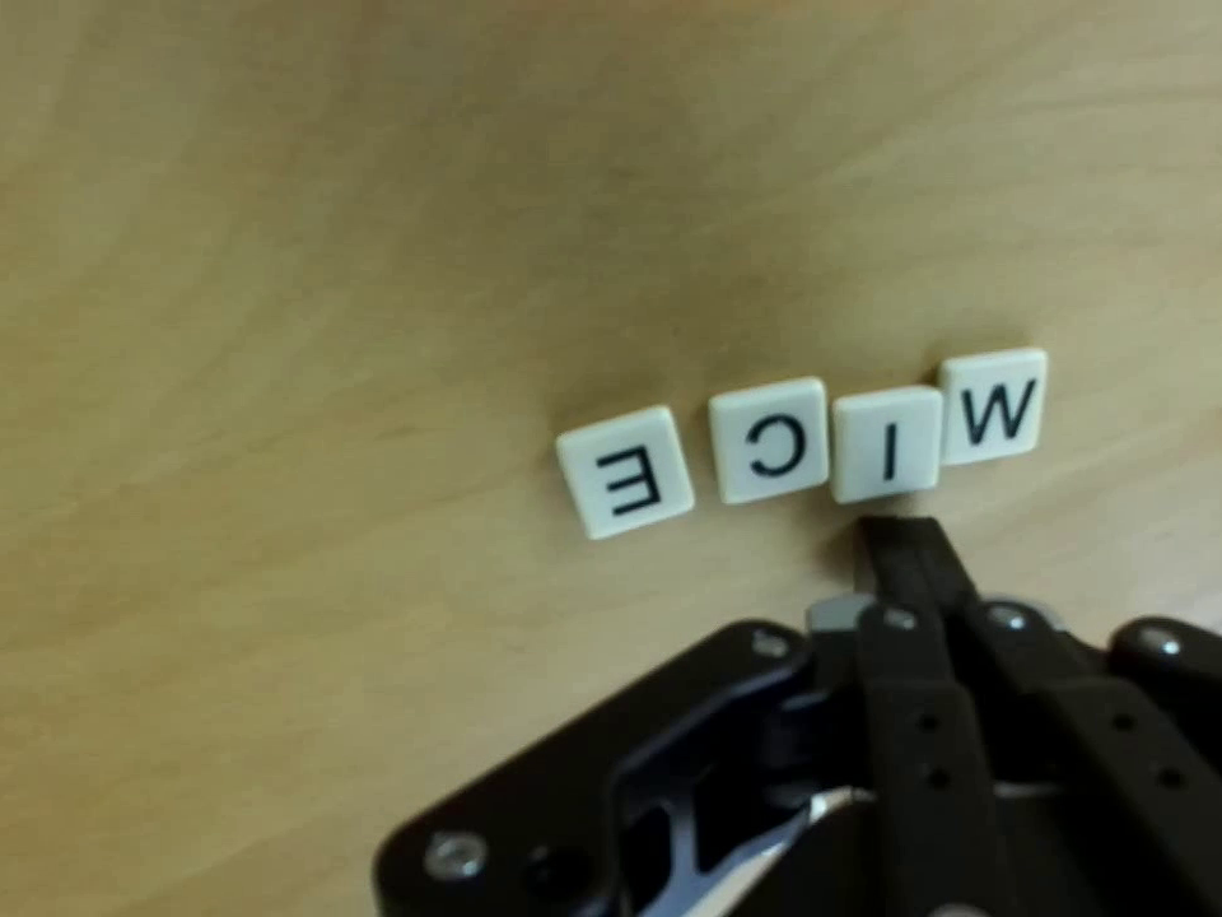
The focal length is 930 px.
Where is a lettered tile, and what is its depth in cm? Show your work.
Position in the image: (620, 454)
Edges: (570, 489), (683, 456)
Apparent size = √((683 − 570)² + (489 − 456)²) = 118 px
Actual size ≈ 1.8 cm
Depth = focal length × actual size / apparent size = 930 × 1.8 / 118 = 14.2 cm
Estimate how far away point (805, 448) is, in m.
0.152
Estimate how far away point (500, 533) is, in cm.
15.0
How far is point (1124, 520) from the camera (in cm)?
18.4
